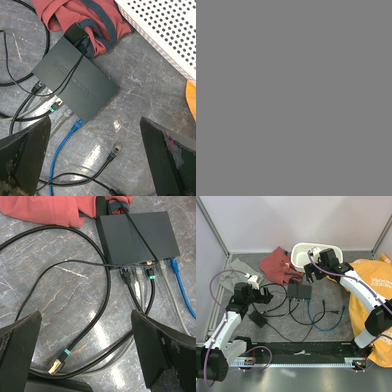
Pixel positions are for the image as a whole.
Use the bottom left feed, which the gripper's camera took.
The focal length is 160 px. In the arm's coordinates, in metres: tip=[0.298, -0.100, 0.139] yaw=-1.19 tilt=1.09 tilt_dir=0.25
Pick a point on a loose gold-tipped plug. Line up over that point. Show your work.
Loose gold-tipped plug: pixel (56, 365)
Where the gripper would land: (67, 319)
Gap right in the image: about -0.017 m
Gap up in the image: about -0.070 m
Image right, in the arm's axes = (cos(yaw), sin(yaw)) = (cos(-1.19), sin(-1.19)) = (0.372, -0.928)
Image up, in the arm's axes = (-sin(yaw), cos(yaw)) = (0.928, 0.372)
Move = gap right * image right + gap up * image up = -0.017 * (0.372, -0.928) + (-0.070) * (0.928, 0.372) = (-0.071, -0.010) m
Goal = tip + move = (0.298, -0.100) + (-0.071, -0.010) = (0.227, -0.110) m
Length of the move = sqrt((-0.071)^2 + (-0.010)^2) = 0.072 m
Already lined up (within 0.02 m)? 0.072 >= 0.02, so no
